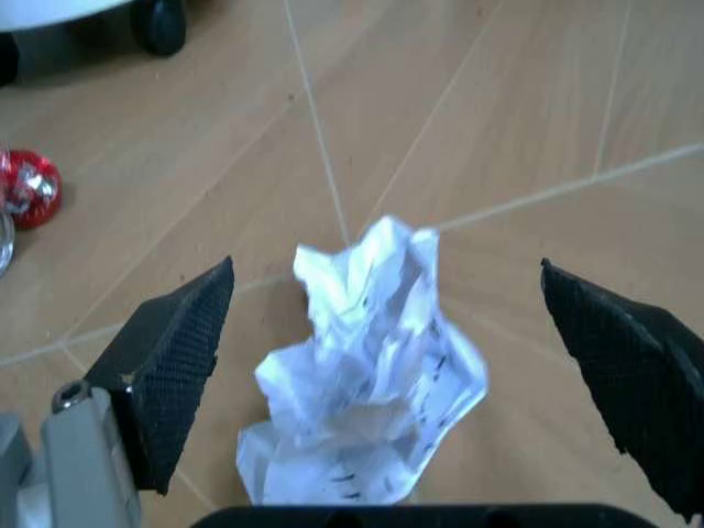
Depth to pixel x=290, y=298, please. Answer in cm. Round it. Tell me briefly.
25 centimeters or so.

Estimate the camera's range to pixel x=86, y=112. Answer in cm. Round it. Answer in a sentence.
The depth is 42 centimeters.

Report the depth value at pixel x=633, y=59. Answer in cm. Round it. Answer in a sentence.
Its depth is about 38 centimeters.

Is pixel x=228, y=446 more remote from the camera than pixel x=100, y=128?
No.

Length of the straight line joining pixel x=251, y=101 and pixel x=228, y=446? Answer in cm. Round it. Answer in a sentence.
It's about 30 centimeters.

